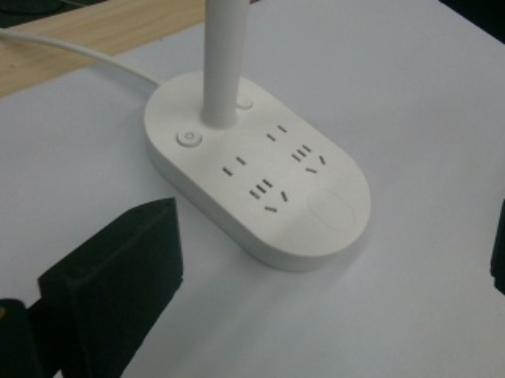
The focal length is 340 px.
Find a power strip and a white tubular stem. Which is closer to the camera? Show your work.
Power strip: at (264, 174), depth ≈ 22.9 cm
White tubular stem: at (226, 73), depth ≈ 20.0 cm
Comparison: 20.0 < 22.9
Closer to the camera: white tubular stem
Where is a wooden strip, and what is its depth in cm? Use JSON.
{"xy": [115, 25], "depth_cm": 33.7}
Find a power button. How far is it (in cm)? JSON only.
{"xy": [190, 137], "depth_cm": 22.7}
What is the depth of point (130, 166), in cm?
24.1
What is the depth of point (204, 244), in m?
0.227
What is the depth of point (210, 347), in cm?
19.8
